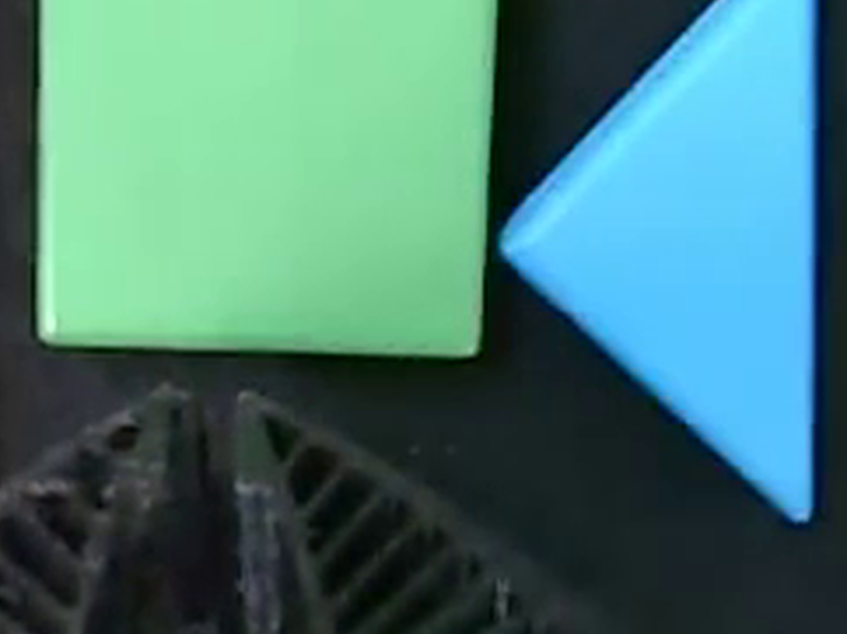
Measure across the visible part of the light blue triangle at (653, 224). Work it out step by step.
Physical span ≈ 2.5 cm
Edges: (509, 224), (813, 225)
Span in the image = √((813 - 509)² + (225 - 224)²) = 304 px
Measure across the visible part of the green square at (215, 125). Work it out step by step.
Physical span ≈ 3.6 cm
Edges: (41, 120), (489, 133)
Span in the image = √((489 - 41)² + (133 - 120)²) = 448 px
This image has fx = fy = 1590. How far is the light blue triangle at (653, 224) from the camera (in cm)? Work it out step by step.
Distance = focal length × physical span / span in the image = 1590 × 2.5 / 304 = 13.1 cm
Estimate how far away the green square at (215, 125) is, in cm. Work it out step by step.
Distance = focal length × physical span / span in the image = 1590 × 3.6 / 448 = 12.8 cm
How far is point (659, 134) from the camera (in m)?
0.129
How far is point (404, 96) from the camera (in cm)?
12.8
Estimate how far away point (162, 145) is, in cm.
12.9
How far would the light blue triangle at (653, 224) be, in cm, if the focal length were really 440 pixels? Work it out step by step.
Distance = focal length × physical span / span in the image = 440 × 2.5 / 304 = 3.6 cm
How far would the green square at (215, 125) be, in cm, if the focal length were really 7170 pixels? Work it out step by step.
Distance = focal length × physical span / span in the image = 7170 × 3.6 / 448 = 57.6 cm
